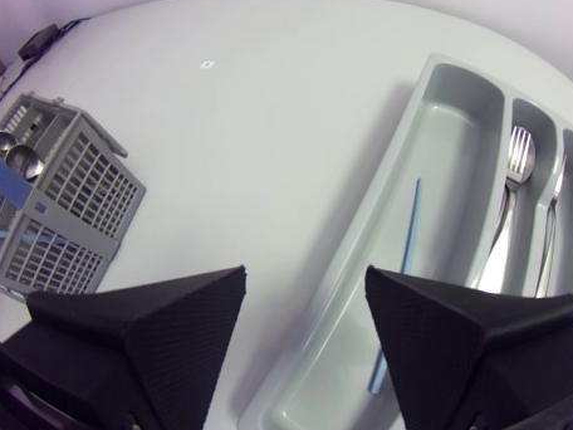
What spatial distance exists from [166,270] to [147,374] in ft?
0.639

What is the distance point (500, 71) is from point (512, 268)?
28.9 cm

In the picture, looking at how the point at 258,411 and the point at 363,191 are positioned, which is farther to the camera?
the point at 363,191

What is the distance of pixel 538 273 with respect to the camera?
15.8 centimetres

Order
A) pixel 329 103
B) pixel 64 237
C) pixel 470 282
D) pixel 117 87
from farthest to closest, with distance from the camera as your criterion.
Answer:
pixel 117 87
pixel 329 103
pixel 64 237
pixel 470 282

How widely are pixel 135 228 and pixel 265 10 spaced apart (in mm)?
393

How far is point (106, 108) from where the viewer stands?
339 mm

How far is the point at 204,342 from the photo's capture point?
0.261ft

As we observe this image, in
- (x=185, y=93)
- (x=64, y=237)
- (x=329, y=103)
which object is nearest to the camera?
(x=64, y=237)

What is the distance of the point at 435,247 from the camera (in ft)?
0.668

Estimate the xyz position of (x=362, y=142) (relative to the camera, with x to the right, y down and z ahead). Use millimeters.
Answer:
(70, -67, 253)

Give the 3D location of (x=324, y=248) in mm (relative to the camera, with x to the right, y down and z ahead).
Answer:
(29, 26, 219)

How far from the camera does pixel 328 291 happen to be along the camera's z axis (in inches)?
6.38

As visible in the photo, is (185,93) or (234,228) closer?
(234,228)

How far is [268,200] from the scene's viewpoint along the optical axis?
0.242m

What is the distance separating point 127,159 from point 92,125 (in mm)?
118

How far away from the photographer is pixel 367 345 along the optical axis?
18.3cm

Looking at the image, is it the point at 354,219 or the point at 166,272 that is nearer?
the point at 354,219

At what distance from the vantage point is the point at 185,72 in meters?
0.338

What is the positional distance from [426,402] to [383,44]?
387 mm

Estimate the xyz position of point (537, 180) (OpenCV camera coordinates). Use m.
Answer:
(0.231, -0.029, 0.188)

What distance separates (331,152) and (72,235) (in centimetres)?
23.5

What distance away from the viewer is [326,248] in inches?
8.60
